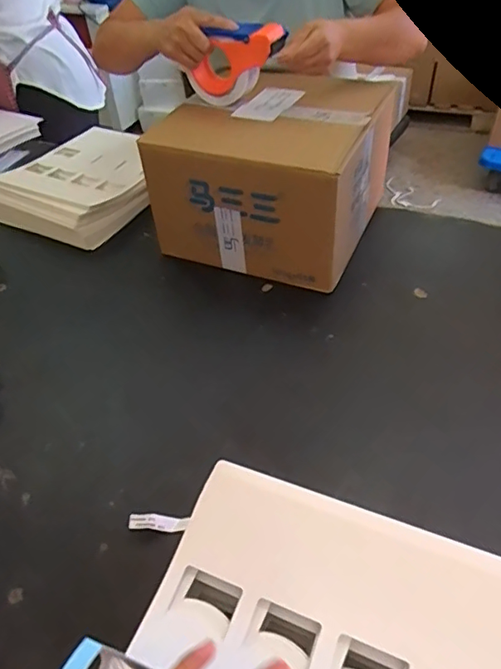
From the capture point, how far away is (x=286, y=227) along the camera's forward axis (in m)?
0.77

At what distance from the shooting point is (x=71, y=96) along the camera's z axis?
1.37m

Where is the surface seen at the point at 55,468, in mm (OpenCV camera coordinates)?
(-235, 161, 625)

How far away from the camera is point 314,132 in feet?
2.53

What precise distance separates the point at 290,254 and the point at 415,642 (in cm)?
55.1

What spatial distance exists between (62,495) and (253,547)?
0.922ft

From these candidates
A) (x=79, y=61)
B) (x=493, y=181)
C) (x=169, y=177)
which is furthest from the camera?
(x=493, y=181)

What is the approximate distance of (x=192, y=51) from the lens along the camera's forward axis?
78.7cm

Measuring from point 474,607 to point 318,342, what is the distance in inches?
16.50

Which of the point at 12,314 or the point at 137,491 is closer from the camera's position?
the point at 137,491

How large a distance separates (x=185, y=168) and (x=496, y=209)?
1905 mm

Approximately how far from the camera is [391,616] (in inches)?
15.10

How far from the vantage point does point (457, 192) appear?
2.40 meters

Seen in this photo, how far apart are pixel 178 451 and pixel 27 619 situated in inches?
8.75

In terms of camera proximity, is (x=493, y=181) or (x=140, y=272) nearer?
(x=140, y=272)

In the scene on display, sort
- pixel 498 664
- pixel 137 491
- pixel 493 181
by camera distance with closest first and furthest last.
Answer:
pixel 498 664
pixel 137 491
pixel 493 181

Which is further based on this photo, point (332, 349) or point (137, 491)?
point (332, 349)

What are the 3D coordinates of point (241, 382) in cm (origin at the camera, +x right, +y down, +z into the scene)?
(-1.2, 6.3, 69.0)

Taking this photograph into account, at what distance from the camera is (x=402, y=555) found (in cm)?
40.0

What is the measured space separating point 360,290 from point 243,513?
468 mm

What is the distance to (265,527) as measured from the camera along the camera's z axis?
1.417 feet

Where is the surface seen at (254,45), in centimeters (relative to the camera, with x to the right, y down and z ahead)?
(0.5, -42.0, 75.4)

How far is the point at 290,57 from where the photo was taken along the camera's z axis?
75.4 cm
